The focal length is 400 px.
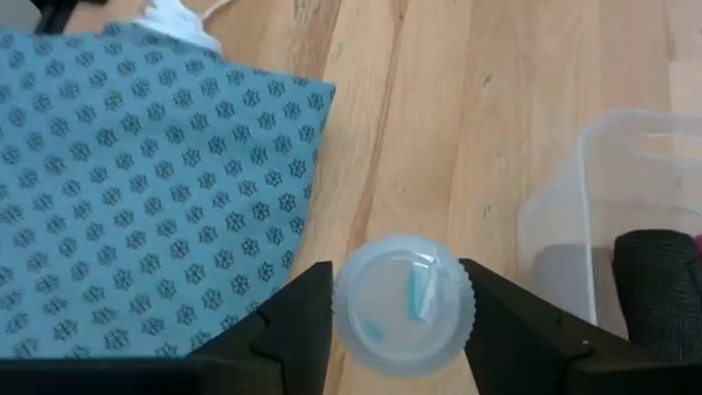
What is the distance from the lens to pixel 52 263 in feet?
0.641

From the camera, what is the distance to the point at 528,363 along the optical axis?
67 millimetres

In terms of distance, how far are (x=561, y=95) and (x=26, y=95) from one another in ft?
1.078

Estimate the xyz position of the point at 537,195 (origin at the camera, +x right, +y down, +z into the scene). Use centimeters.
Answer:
(11.8, -0.2, 25.2)

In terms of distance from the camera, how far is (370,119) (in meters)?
0.272

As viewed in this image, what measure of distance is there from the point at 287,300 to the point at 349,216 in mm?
170

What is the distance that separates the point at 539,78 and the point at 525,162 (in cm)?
6.9

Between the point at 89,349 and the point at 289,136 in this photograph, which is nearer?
the point at 89,349

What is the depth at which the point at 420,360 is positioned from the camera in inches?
3.58

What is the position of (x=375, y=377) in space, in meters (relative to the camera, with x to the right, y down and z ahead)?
(0.014, 0.098, 0.216)

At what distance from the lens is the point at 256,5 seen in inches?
12.03

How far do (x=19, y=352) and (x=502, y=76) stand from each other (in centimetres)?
31.4

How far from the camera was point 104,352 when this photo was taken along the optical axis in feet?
0.567

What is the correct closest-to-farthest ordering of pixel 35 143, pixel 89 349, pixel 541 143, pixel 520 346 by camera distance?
pixel 520 346, pixel 89 349, pixel 35 143, pixel 541 143

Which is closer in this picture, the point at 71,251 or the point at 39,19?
the point at 71,251

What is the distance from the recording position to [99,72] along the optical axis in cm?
22.2

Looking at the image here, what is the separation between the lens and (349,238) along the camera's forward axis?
0.794 feet

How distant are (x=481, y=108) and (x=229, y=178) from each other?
173 millimetres

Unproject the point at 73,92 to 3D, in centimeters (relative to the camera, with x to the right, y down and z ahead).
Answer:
(-15.0, -5.7, 21.7)

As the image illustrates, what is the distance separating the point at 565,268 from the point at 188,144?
0.683 feet

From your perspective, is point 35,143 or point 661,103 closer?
point 35,143

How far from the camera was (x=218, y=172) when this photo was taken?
22.5cm

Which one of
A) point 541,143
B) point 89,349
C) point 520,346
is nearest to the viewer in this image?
point 520,346
